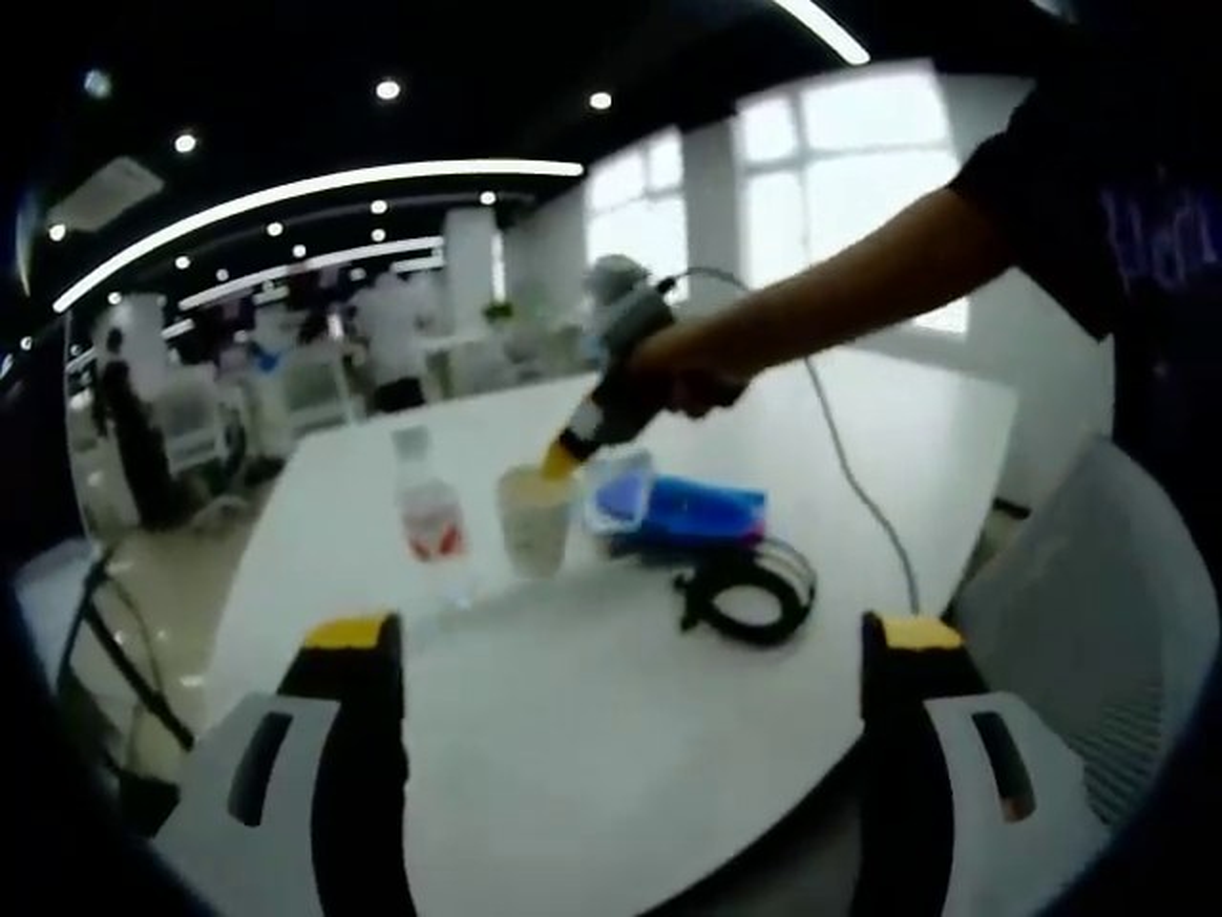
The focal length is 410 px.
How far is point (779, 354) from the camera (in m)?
0.26
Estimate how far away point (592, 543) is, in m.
0.44
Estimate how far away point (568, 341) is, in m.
3.33
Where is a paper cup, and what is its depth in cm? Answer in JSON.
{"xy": [531, 501], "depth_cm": 32.4}
